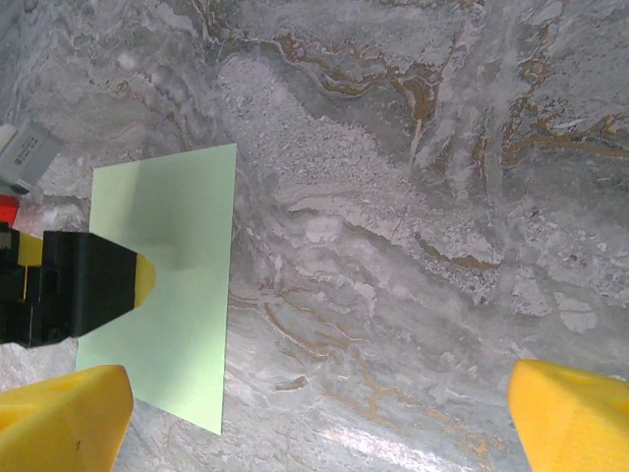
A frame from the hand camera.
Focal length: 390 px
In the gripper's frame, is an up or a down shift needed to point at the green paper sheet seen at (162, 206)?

down

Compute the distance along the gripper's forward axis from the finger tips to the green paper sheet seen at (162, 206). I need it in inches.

8.5 in

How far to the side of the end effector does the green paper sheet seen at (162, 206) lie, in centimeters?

left by 12.2 cm

